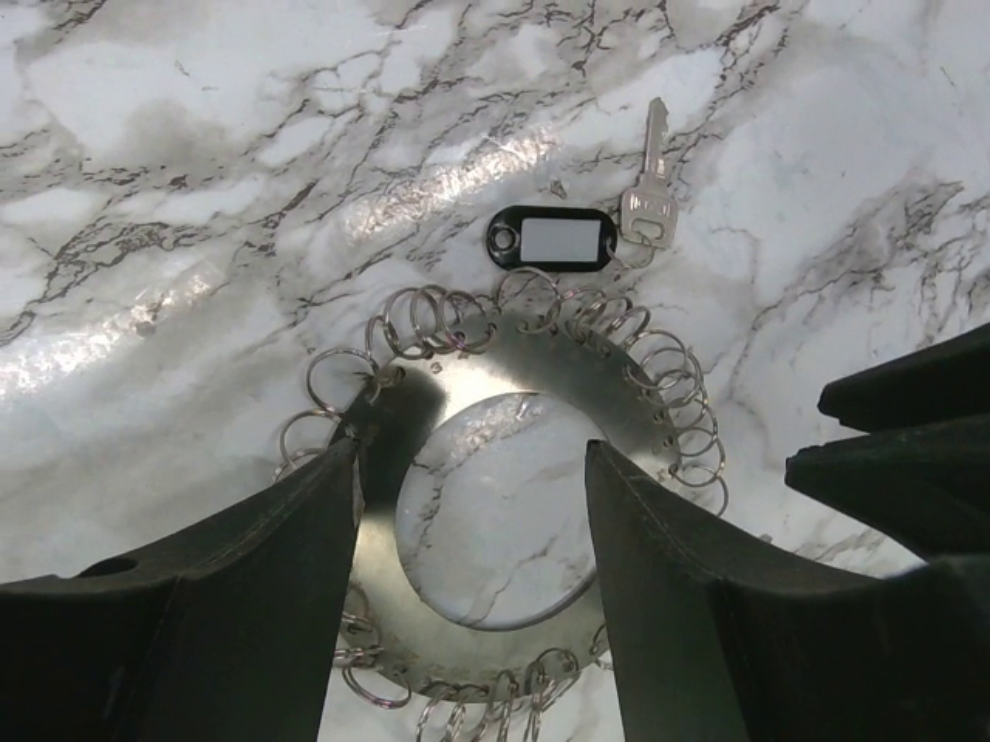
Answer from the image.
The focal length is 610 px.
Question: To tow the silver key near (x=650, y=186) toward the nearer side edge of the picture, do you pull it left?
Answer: No

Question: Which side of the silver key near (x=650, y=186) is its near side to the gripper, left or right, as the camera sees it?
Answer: Left

